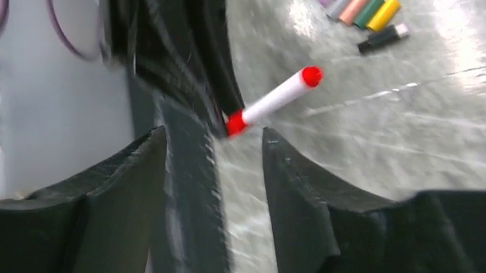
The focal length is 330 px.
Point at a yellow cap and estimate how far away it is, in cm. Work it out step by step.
Location: (390, 7)
Edges: (372, 30), (396, 0)
Size in pixels = sqrt((396 - 372)^2 + (30 - 0)^2) = 38 px
True size: about 3.1 cm
Depth = focal length * true size / size in pixels = 330 * 3.1 / 38 = 26.9 cm
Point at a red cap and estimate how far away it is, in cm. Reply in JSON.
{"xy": [312, 75], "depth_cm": 14.3}
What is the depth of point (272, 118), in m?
0.338
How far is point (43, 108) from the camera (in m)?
0.576
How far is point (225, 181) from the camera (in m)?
0.360
